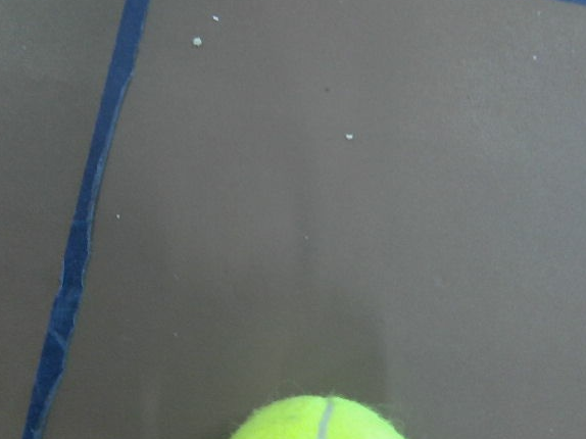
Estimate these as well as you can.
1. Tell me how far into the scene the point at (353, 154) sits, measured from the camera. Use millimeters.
Approximately 197 mm
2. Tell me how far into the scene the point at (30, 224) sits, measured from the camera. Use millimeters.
Approximately 185 mm
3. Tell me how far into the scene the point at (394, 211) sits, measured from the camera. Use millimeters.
Approximately 195 mm
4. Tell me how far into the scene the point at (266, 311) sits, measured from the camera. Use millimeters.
Approximately 186 mm
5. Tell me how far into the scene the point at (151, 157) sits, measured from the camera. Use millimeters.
Approximately 192 mm
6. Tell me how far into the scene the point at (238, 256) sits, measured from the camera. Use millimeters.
Approximately 189 mm
